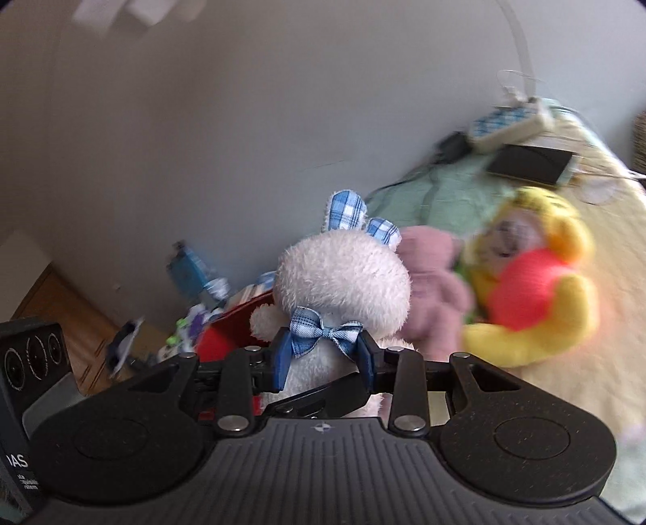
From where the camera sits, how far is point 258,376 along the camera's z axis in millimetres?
89

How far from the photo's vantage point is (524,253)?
8.63 inches

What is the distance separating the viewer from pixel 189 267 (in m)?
1.089

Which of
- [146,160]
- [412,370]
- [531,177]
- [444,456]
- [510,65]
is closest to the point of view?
[444,456]

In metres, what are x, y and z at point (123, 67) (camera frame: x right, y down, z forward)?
(-0.594, -0.575, 0.600)

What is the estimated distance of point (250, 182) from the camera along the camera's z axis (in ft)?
2.654

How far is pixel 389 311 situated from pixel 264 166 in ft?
2.359

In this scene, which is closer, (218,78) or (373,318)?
(373,318)

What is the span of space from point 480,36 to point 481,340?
0.558 metres

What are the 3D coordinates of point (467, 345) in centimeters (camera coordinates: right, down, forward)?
(11.8, 6.9, 22.3)

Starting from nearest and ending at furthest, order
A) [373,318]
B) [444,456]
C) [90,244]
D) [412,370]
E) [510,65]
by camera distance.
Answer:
[444,456] → [412,370] → [373,318] → [510,65] → [90,244]

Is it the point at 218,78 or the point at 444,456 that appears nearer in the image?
the point at 444,456

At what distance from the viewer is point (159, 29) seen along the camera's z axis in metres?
0.510

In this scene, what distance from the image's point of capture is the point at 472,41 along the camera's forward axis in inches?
16.25

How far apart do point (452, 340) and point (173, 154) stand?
0.897 meters

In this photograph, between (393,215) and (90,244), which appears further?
(90,244)

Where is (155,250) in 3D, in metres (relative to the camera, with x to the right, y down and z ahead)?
(-0.745, -0.050, 1.183)

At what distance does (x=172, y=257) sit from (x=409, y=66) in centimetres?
112.7

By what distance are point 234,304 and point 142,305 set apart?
1192 mm

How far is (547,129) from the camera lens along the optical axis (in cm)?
36.9

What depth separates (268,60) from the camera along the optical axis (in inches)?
21.71

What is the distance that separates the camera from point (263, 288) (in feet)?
2.875

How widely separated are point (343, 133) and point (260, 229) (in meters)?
0.419
